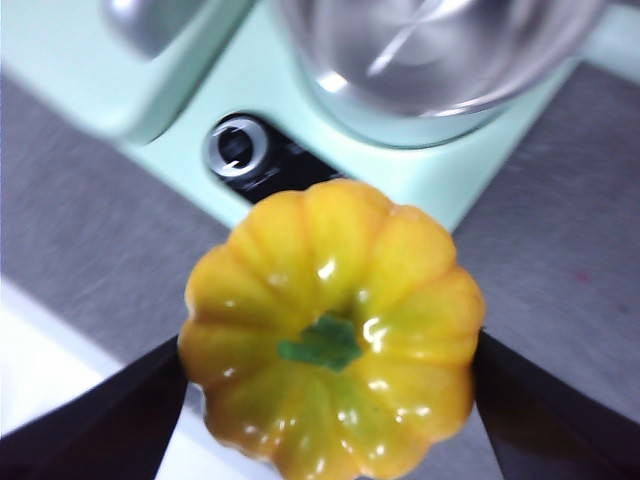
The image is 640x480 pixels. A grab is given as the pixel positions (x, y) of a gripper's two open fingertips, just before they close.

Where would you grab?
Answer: [[219, 192], [269, 110]]

